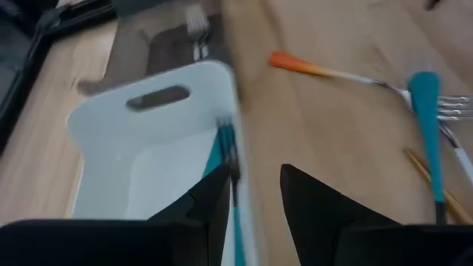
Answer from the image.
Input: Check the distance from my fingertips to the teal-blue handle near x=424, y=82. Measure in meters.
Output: Approximately 0.186m
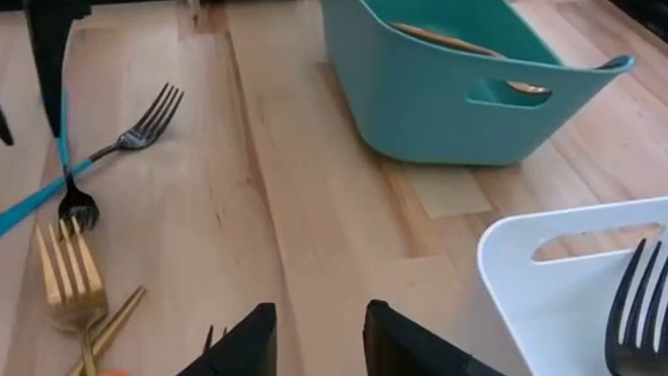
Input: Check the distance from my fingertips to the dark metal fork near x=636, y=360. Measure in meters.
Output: Approximately 0.160m
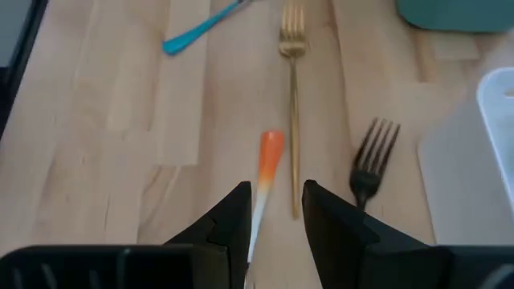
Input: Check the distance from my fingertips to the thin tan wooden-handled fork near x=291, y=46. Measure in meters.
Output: Approximately 0.201m
